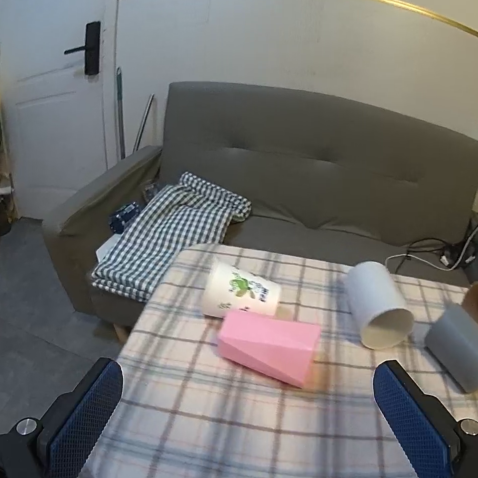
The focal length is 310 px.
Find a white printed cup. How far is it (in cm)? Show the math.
Pixel: (241, 291)
Endpoints: (205, 284), (274, 312)
Size in the image = √((274 - 205)² + (312 - 284)²) = 74 px
Physical size ≈ 8.3 cm
Distance = focal length × physical size / size in the image = 310 × 8.3 / 74 = 34.8 cm
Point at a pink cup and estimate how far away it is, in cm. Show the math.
Pixel: (271, 347)
Endpoints: (217, 337), (315, 357)
Size in the image = √((315 - 217)² + (357 - 337)²) = 100 px
Physical size ≈ 9.8 cm
Distance = focal length × physical size / size in the image = 310 × 9.8 / 100 = 30.4 cm
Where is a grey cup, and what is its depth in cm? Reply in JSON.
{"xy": [463, 350], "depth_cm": 29.2}
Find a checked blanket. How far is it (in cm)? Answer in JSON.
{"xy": [174, 232], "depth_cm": 82.4}
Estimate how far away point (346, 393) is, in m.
0.301
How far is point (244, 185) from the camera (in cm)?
102.6
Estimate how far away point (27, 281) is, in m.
1.140
